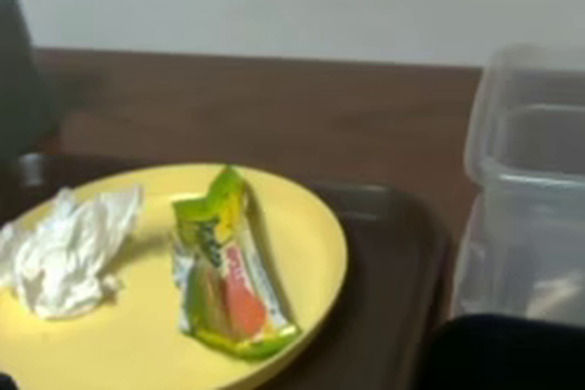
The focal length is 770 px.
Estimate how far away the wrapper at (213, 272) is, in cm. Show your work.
Actual size ~ 4.3 cm
Edges: (179, 284), (264, 256)
Size in pixels = sqrt((264 - 179)**2 + (284 - 256)**2) = 89 px
Depth = focal length * actual size / size in pixels = 770 * 4.3 / 89 = 37.2 cm
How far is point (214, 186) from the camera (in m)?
0.419
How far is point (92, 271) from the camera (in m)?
0.376
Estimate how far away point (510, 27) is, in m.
0.595
